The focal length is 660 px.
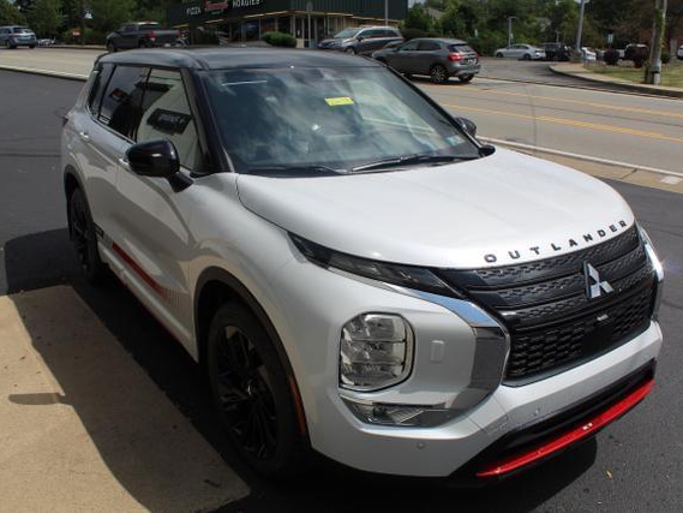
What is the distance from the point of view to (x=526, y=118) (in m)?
14.5

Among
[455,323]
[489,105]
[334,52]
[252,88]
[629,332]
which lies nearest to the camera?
[455,323]

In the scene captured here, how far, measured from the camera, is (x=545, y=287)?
7.59 ft

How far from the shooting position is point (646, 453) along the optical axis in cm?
301

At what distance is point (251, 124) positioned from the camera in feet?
10.5

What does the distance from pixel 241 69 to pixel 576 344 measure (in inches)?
86.3

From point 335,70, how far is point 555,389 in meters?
2.24

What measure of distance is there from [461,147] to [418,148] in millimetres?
303

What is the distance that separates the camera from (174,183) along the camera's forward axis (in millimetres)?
3108

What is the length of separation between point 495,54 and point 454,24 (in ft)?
52.3

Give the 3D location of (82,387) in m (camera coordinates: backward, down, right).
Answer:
(-3.58, 0.71, -1.40)

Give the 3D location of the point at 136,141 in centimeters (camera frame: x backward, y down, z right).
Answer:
(-381, -66, -118)

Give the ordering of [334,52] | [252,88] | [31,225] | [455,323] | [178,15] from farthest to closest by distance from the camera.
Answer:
[178,15] → [31,225] → [334,52] → [252,88] → [455,323]

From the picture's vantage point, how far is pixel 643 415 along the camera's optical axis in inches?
131

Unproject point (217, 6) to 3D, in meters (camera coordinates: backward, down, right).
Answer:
(-56.37, -21.29, -10.54)

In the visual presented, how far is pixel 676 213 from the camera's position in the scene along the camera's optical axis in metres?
6.91

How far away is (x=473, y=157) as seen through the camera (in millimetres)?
3481

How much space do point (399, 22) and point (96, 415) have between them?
60.1m

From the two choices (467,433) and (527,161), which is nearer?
(467,433)

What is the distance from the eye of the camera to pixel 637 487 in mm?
2791

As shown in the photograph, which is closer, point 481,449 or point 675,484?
point 481,449

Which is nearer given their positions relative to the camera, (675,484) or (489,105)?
(675,484)

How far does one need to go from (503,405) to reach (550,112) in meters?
14.5
